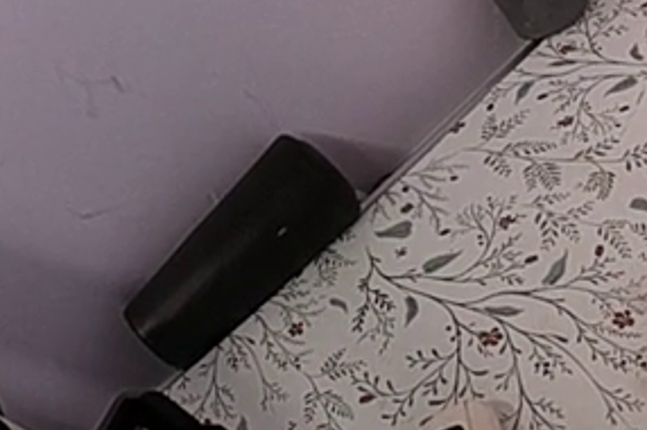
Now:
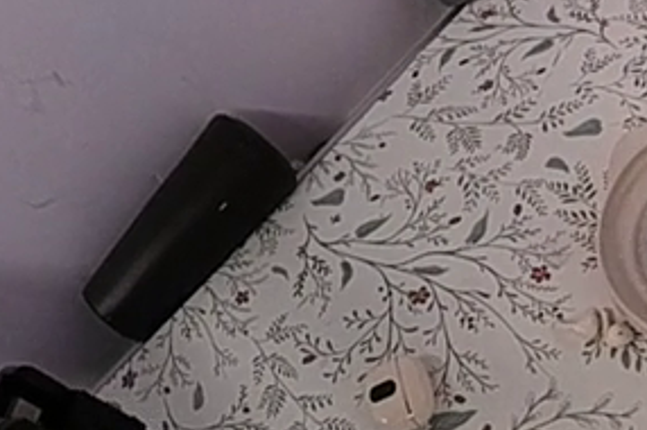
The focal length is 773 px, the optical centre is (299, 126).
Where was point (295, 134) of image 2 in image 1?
[360, 163]
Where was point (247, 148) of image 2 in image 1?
[312, 171]
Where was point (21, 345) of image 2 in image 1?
[57, 363]
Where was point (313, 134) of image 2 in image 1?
[379, 164]
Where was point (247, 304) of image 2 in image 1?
[301, 336]
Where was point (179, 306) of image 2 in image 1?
[227, 334]
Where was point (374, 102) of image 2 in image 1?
[445, 134]
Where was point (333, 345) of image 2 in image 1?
[394, 385]
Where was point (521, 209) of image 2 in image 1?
[603, 250]
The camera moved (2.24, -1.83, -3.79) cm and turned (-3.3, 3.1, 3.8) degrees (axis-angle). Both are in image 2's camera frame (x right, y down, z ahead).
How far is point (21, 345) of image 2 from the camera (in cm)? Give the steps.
Same point in image 1: (57, 363)
Lens distortion: too large to triangulate
Depth by eye ~ 66.9 cm
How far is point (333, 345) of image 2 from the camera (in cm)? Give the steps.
Same point in image 1: (394, 385)
Lens distortion: too large to triangulate
Depth by eye ~ 55.1 cm
